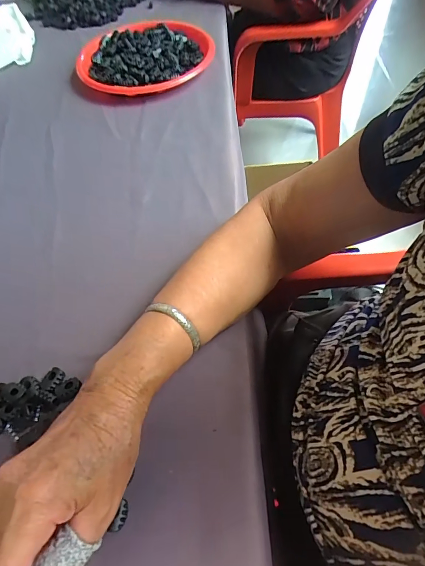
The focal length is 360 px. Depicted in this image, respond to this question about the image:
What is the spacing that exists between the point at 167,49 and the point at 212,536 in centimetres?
68.1

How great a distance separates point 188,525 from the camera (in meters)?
0.27

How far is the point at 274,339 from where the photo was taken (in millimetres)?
413

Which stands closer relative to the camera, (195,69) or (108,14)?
(195,69)

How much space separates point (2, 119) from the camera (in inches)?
23.32

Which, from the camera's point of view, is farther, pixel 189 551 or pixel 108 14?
pixel 108 14

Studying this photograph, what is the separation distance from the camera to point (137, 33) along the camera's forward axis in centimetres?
63.5

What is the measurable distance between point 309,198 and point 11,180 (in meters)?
0.43

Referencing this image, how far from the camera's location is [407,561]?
0.760 ft

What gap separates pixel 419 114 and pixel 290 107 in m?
0.78

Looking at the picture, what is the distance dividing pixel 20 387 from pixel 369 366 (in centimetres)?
29.5

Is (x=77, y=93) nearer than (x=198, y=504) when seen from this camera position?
No

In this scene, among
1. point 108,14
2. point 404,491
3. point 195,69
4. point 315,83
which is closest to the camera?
point 404,491

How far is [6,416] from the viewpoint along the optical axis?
314mm

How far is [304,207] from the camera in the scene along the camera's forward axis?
30.2 centimetres

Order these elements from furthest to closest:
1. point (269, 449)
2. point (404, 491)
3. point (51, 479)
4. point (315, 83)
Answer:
point (315, 83) > point (269, 449) > point (404, 491) > point (51, 479)

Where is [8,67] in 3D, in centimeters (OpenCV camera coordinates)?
(-37.4, -39.5, 66.1)

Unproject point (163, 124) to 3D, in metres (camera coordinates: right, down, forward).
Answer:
(-0.070, -0.229, 0.518)

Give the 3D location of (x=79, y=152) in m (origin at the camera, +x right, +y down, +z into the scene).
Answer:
(-0.188, -0.185, 0.511)

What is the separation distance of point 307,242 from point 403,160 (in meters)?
0.11

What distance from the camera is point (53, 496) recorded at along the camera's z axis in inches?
7.65

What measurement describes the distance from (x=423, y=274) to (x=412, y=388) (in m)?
0.07

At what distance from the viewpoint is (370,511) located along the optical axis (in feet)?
0.81
